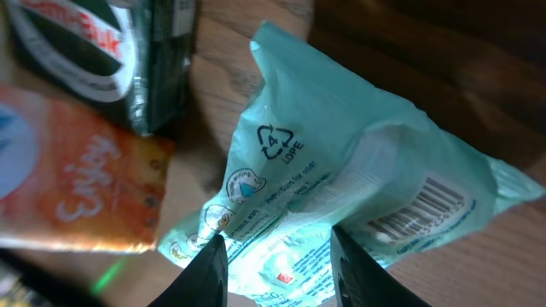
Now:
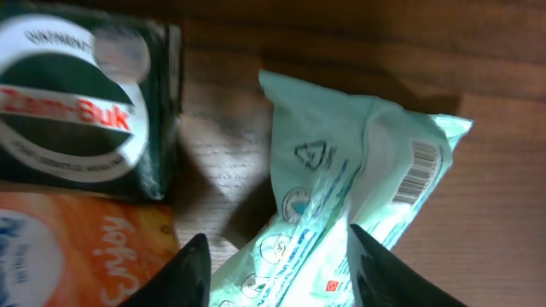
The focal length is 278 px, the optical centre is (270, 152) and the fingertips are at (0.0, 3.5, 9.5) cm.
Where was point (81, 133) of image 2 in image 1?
[83, 47]
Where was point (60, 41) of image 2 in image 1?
out of view
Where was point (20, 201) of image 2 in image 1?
[16, 98]
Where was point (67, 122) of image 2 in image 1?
[71, 31]
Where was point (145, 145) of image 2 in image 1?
[134, 78]
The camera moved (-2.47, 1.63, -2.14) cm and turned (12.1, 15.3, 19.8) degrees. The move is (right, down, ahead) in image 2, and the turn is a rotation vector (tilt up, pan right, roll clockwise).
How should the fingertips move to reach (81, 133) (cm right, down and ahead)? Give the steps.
Same point in image 1: (83, 47)
Lens distortion: small
Without the rotation = (83, 47) rotated by (-12.1, -15.3, -19.8) degrees = (-63, 188)
Shift in x = -63 − 81 = -144 px
Pixels from centre = -63 − 270 = -333 px
Depth = (focal length × move right − pixels from centre × move ahead) ÷ shift = (278 × (-2.47) − (-333) × (-2.14)) ÷ (-144) = (-686.66 − 712.62) ÷ (-144) = -1399.28 ÷ (-144) = 9.7 cm
Right of the camera = (x − centre x) × depth ÷ focal length = (81 − 270) × 9.7 ÷ 278 = -6.6 cm
Down from the camera = (y − centre y) × depth ÷ focal length = (133 − 152) × 9.7 ÷ 278 = -0.7 cm
From the fingertips = (right, down, depth) − fingertips = (-6.6, -0.7, 9.7) − (0.0, 3.5, 9.5) = (-6.6, -4.2, 0.2) cm
Between the fingers? no
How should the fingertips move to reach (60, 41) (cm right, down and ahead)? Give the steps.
Same point in image 1: out of view, so can't triangulate
Depth ≈ 8.3 cm
Right of the camera = (x − centre x) × depth ÷ focal length = (60 − 270) × 8.3 ÷ 278 = -6.3 cm
Down from the camera = (y − centre y) × depth ÷ focal length = (41 − 152) × 8.3 ÷ 278 = -3.3 cm
From the fingertips = (right, down, depth) − fingertips = (-6.3, -3.3, 8.3) − (0.0, 3.5, 9.5) = (-6.3, -6.8, -1.2) cm
Between the fingers? no
